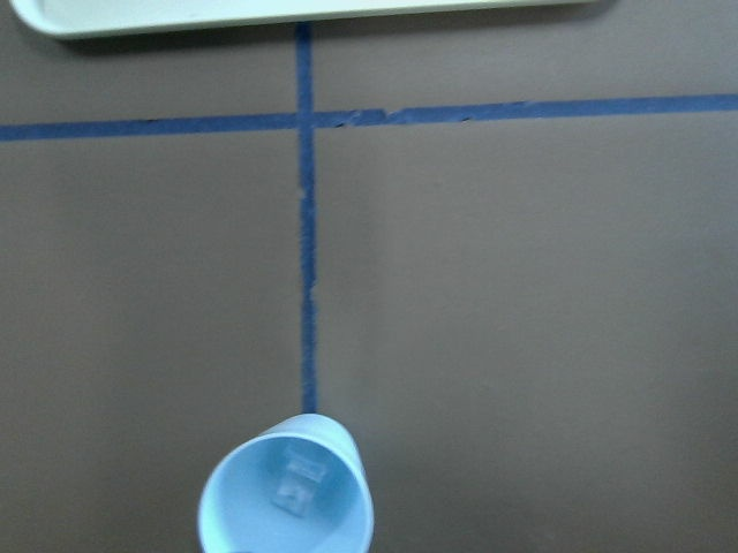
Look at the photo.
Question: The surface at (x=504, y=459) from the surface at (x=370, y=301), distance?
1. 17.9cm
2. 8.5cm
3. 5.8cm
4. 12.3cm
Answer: 4

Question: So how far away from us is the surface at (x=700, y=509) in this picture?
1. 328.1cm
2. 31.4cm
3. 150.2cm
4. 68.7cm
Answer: 2

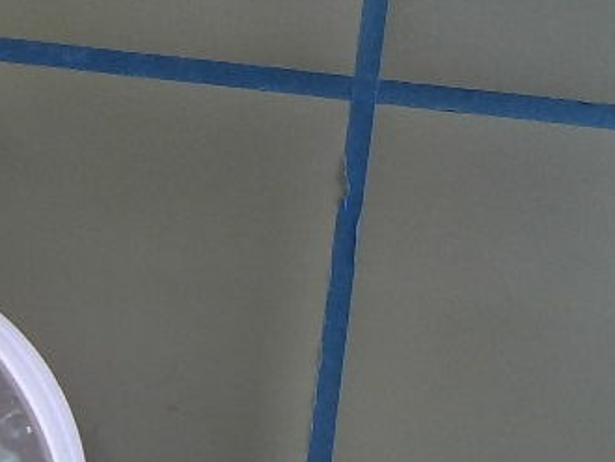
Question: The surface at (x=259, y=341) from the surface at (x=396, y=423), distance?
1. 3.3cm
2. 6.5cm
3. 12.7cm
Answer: 2

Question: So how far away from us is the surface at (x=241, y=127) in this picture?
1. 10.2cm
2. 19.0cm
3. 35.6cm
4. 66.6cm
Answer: 3

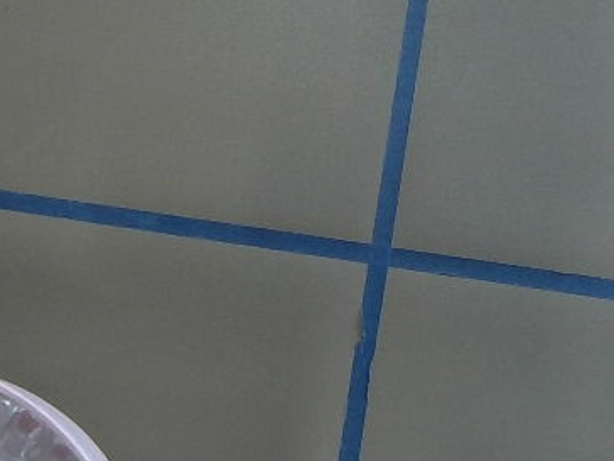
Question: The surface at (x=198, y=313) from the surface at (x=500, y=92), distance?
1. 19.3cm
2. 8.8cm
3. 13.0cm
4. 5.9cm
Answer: 1

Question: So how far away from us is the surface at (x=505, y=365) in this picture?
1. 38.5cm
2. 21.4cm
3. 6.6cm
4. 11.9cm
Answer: 1

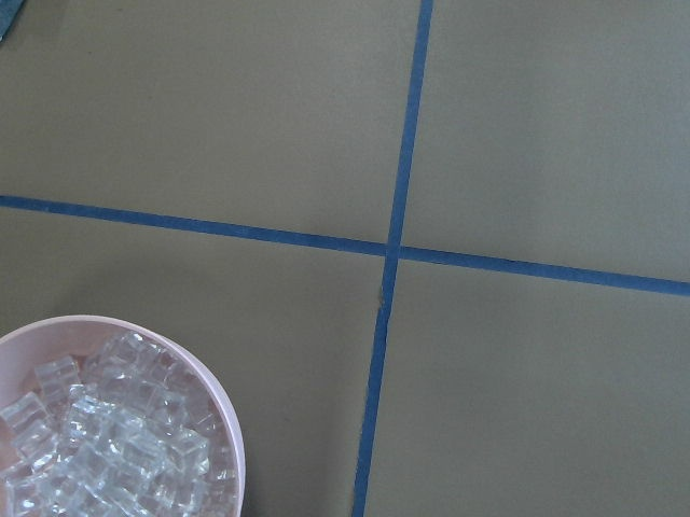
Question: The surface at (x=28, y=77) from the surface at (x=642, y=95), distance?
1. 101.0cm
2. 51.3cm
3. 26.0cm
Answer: 2

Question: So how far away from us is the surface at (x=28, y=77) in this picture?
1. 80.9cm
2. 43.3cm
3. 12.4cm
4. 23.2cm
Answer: 2

